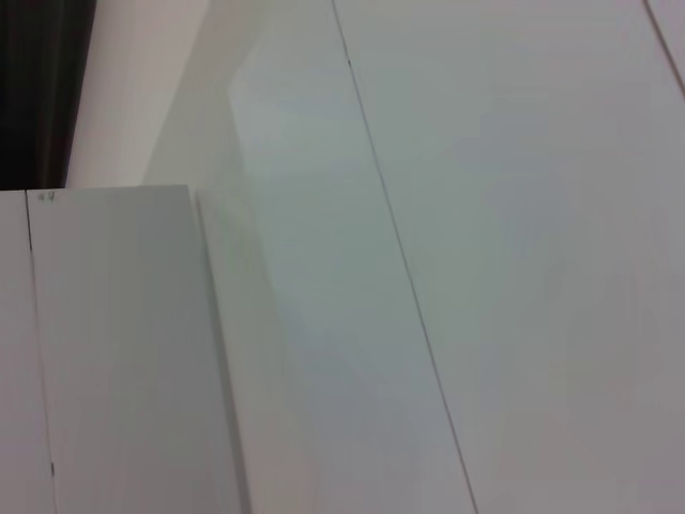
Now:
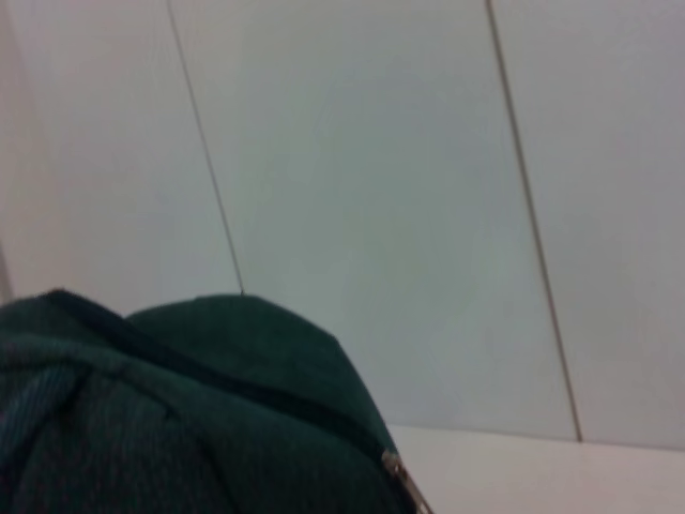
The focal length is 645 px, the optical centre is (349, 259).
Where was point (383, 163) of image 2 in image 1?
[654, 424]
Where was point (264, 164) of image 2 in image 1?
[511, 413]
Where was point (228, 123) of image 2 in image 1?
[470, 369]
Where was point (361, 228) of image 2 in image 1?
[632, 496]
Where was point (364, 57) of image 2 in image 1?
[619, 312]
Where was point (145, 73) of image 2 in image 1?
[387, 318]
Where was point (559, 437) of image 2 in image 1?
out of view
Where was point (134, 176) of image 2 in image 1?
[376, 412]
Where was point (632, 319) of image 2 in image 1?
out of view
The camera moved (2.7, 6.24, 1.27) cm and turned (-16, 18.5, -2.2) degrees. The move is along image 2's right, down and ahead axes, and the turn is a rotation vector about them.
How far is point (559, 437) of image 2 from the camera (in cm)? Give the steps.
Match in image 1: out of view, so can't triangulate
Depth by eye ~ 49.0 cm
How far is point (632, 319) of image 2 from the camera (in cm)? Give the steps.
Match in image 1: out of view, so can't triangulate
Depth by eye ~ 43.4 cm
